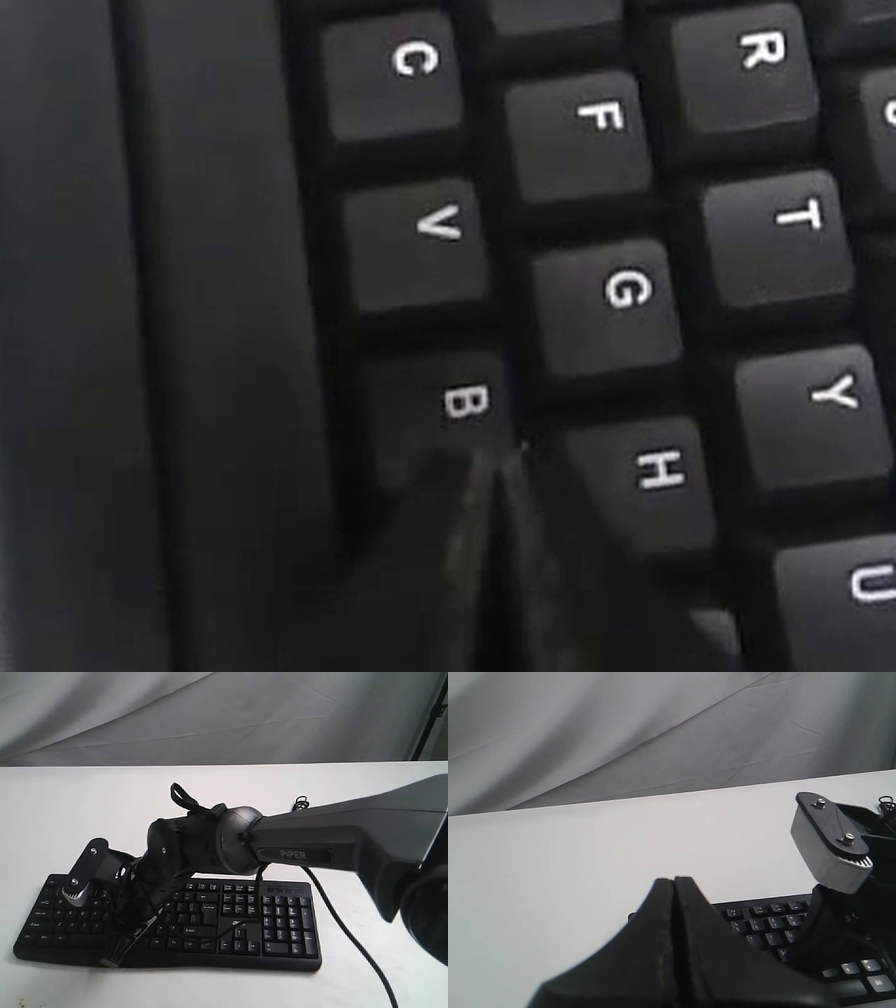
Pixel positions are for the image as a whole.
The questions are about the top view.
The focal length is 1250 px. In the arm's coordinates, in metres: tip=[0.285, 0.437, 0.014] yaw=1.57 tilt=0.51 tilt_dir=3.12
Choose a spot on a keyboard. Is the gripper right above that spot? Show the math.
Keyboard: pixel (737, 77)
Going straight down, the gripper lands at: (494, 600)
Offset right in the picture ≈ 0.026 m
Offset up in the picture ≈ 0.055 m
Picture right, in the arm's axes = (cos(yaw), sin(yaw)) = (cos(1.57), sin(1.57)) = (0.001, 1.000)
Picture up, in the arm's axes = (-sin(yaw), cos(yaw)) = (-1.000, 0.001)
Move = offset right × picture right + offset up × picture up = 0.026 × (0.001, 1.000) + 0.055 × (-1.000, 0.001) = (-0.055, 0.026) m
New position = tip + move = (0.285, 0.437) + (-0.055, 0.026) = (0.230, 0.463) m
Distance to move = √((-0.055)² + 0.026²) = 0.061 m
Lined up (within 0.02 m)? 0.061 ≥ 0.02, so no
